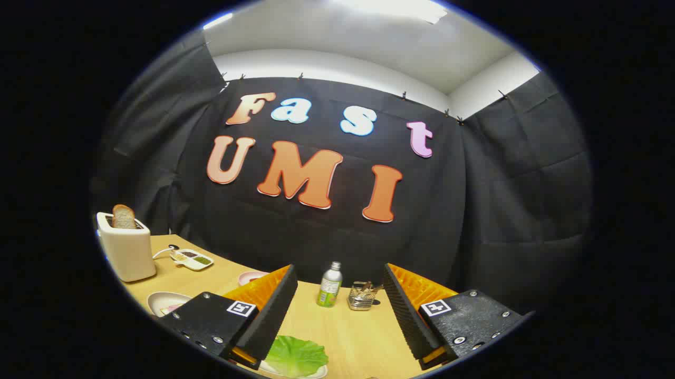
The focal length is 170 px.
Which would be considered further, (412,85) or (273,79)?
(412,85)

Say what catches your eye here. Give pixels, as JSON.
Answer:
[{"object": "toaster", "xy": [126, 251]}]

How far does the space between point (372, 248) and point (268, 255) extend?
1.643 ft

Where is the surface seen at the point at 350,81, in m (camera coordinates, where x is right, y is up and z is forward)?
(0.068, 1.086, 1.122)

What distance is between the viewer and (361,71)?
3.808ft

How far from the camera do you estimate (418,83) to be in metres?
1.240

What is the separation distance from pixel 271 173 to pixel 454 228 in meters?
1.055

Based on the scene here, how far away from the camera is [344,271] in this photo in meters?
0.746

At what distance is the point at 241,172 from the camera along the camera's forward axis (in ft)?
2.609

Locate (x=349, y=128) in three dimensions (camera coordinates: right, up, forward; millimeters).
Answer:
(40, 432, 887)

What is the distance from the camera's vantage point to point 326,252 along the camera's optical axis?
0.758m

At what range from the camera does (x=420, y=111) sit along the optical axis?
975 mm

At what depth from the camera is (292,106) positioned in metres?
0.889

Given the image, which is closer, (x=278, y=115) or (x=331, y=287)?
(x=331, y=287)

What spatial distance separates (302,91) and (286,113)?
246 millimetres

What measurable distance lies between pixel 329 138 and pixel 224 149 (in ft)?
2.066

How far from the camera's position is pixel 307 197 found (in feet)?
2.603

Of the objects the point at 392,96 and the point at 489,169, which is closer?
the point at 489,169
